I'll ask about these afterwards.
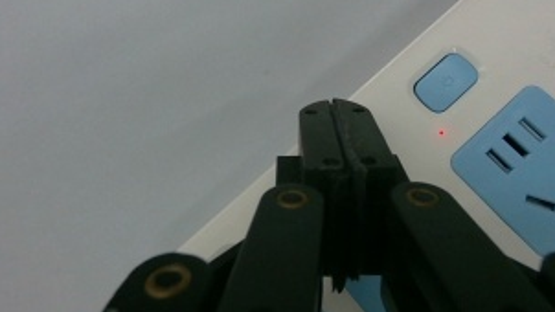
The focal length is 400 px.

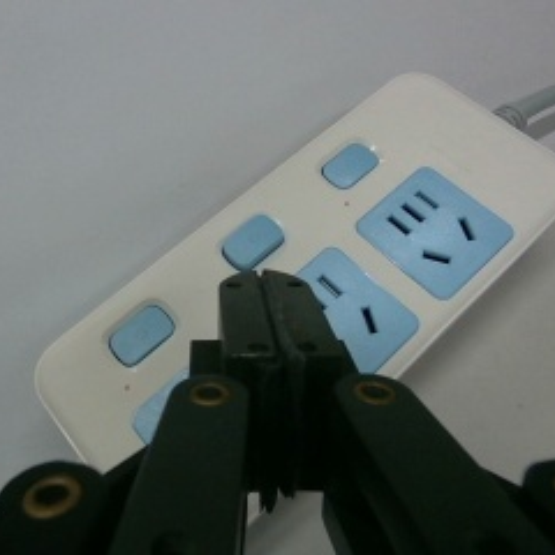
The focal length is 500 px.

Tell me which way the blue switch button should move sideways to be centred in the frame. Right
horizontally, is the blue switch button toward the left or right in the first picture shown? Right
